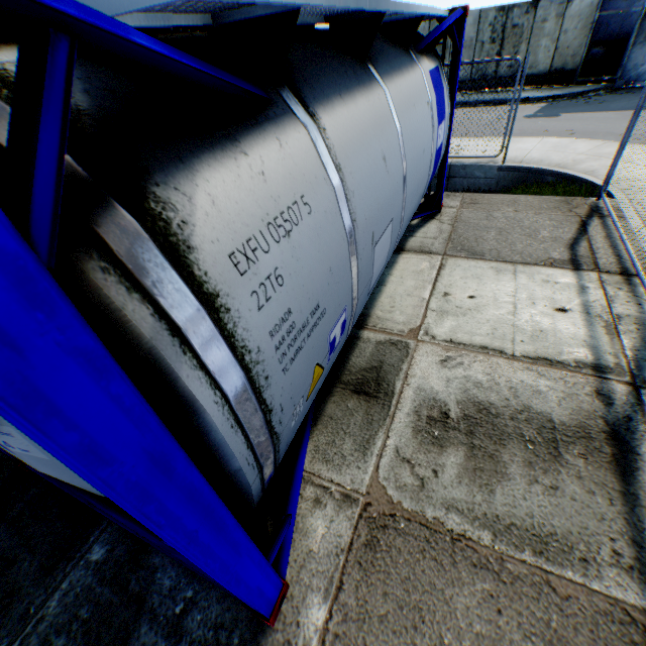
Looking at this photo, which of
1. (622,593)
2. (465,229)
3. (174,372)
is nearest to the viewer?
(174,372)

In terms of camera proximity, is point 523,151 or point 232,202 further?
point 523,151

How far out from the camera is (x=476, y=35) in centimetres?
1662

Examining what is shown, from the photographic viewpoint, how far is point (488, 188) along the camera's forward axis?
8797 mm

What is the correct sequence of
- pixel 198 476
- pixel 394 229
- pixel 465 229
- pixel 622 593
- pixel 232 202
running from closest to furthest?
pixel 198 476, pixel 232 202, pixel 622 593, pixel 394 229, pixel 465 229

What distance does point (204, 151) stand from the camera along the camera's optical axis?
1252mm

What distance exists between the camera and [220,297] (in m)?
1.20

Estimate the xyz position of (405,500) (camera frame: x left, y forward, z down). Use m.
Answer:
(-0.65, 2.55, 1.40)

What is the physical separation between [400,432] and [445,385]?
0.75 metres

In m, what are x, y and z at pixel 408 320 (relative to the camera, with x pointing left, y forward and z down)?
(-1.10, 4.16, -0.03)

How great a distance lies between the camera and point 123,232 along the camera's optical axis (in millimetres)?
952

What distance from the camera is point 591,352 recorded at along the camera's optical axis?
3459 millimetres

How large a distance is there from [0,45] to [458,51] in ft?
19.4

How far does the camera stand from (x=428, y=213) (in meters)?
6.14

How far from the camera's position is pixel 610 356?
3.39 m

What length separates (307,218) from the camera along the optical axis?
1.69 metres

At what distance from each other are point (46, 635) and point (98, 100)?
3215 mm

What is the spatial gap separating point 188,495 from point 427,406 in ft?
8.45

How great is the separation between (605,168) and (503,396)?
7681 millimetres

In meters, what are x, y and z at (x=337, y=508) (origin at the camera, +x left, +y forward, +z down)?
(-0.12, 2.56, 1.47)

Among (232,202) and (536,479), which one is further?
(536,479)

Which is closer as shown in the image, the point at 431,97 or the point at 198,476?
the point at 198,476

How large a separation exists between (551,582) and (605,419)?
1545mm
